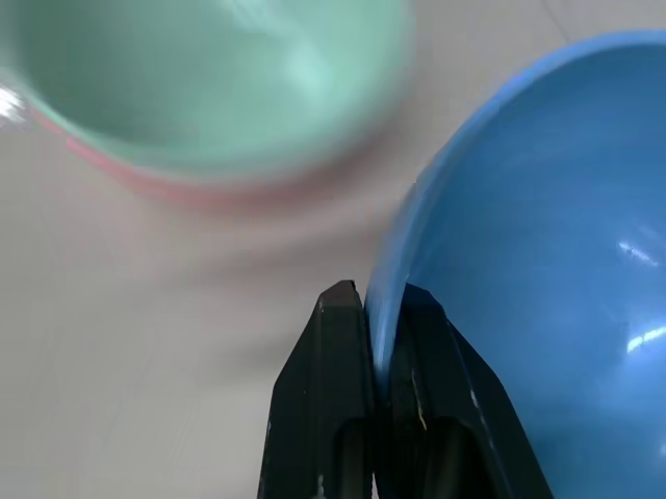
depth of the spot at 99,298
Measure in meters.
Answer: About 0.162 meters.
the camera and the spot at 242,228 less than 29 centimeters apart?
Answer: Yes.
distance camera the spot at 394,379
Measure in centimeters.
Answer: About 6.4 centimeters.
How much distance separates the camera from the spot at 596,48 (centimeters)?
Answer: About 6.9 centimeters.
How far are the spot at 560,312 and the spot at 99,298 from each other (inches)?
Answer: About 6.7 inches.
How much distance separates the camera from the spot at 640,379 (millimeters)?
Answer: About 135 millimeters.
